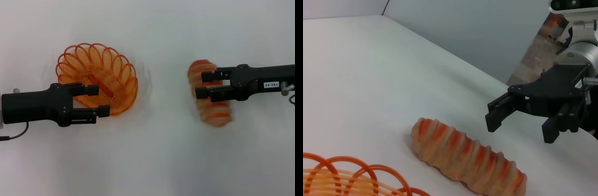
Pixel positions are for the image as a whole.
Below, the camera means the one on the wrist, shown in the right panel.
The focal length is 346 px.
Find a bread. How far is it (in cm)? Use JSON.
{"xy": [468, 157], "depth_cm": 35.8}
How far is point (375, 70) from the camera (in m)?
0.530
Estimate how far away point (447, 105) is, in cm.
53.5
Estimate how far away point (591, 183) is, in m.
0.515
